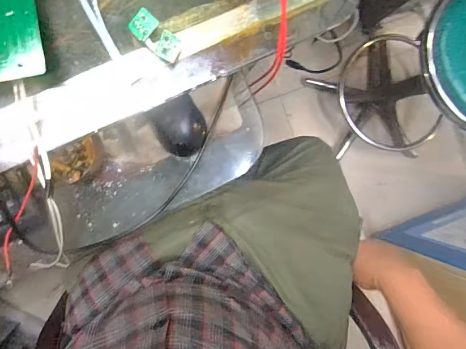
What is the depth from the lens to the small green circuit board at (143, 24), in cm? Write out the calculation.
Edges: (152, 14), (134, 36)
True span across the view: about 2.6 cm
Span in the image = sqrt((152 - 134)^2 + (36 - 14)^2) = 28 px
Focal length: about 360 px
Distance from the camera = focal length * true span / span in the image = 360 * 2.6 / 28 = 33.4 cm
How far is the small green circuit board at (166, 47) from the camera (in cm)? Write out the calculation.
Edges: (175, 35), (161, 59)
True span across the view: about 2.6 cm
Span in the image = sqrt((175 - 161)^2 + (59 - 35)^2) = 28 px
Distance from the camera = focal length * true span / span in the image = 360 * 2.6 / 28 = 33.4 cm
